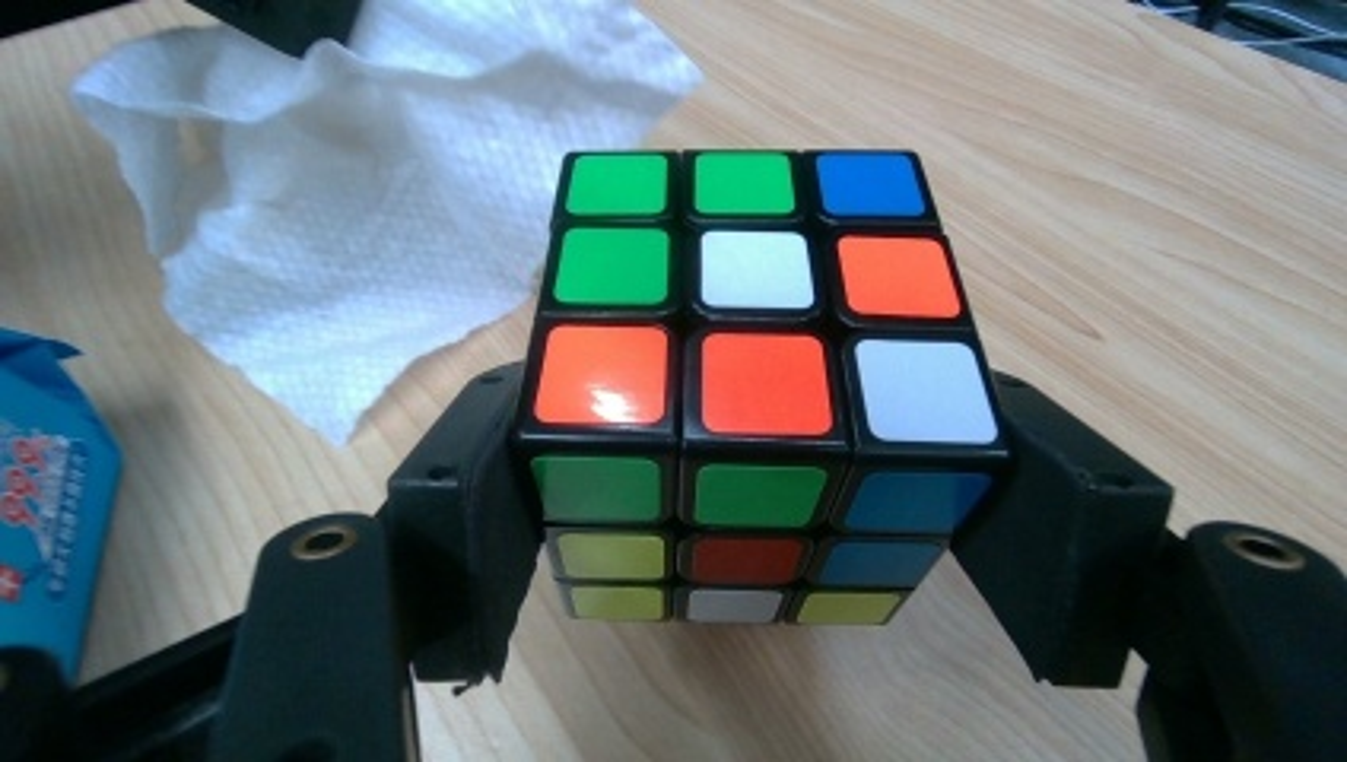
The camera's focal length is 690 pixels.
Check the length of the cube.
about 6.9 cm

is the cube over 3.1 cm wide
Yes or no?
yes

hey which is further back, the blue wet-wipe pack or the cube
the blue wet-wipe pack

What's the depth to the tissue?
about 19.0 cm

